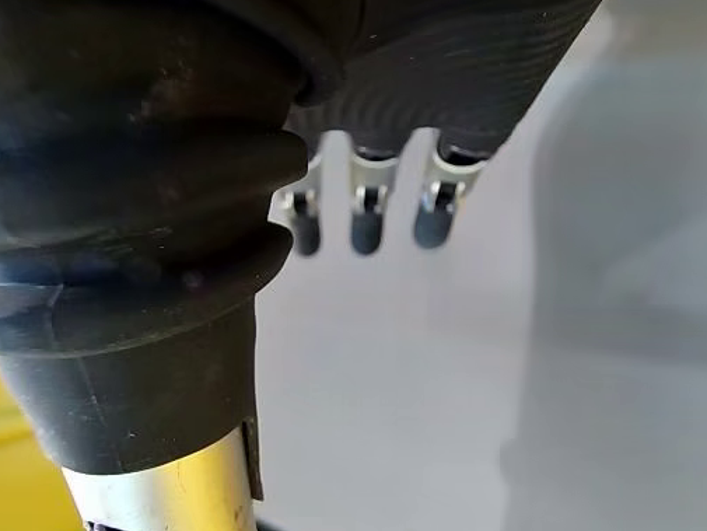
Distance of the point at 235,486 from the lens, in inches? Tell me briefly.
The z-distance from the camera to the point at 235,486 is 3.1 inches.

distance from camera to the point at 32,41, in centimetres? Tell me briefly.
The camera is separated from the point at 32,41 by 3.9 centimetres.

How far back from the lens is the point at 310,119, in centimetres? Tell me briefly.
The z-distance from the camera to the point at 310,119 is 10.0 centimetres.

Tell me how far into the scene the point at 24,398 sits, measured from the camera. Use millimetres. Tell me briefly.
The point at 24,398 is at a depth of 64 millimetres.

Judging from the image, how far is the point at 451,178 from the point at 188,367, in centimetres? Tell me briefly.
The point at 451,178 and the point at 188,367 are 12.0 centimetres apart.

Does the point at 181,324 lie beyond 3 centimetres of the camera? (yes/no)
yes

